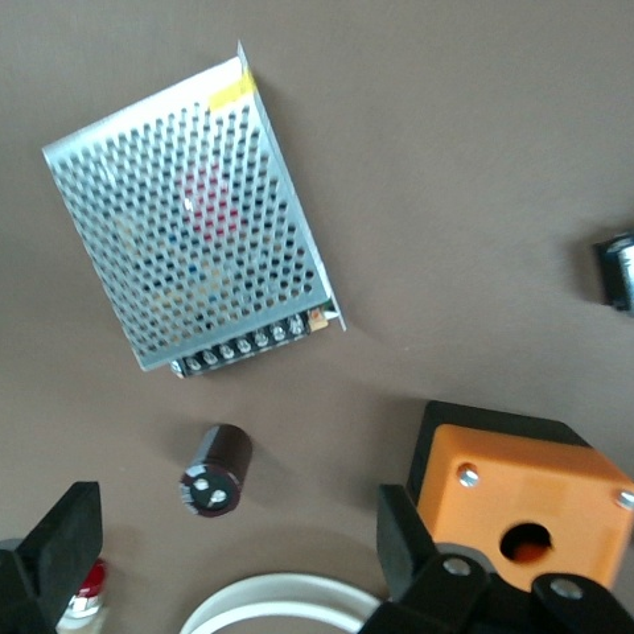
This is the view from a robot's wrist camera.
Q: gripper cam: up or down to line up with the perforated metal box near x=177, y=188?
A: up
Q: Would a 2 inches advance of the TCP along its approach vector fall short of the perforated metal box near x=177, y=188? Yes or no?
A: yes
Q: What side-to-side motion aligns the claw with the perforated metal box near x=177, y=188 in inches? Roughly is fine.
A: left by 1 inch
Q: For alignment with the capacitor near x=211, y=481, would you move the gripper left or right?
A: left
Q: The capacitor near x=211, y=481 is how far from the camera in inches? Roughly is fine.
A: about 9 inches
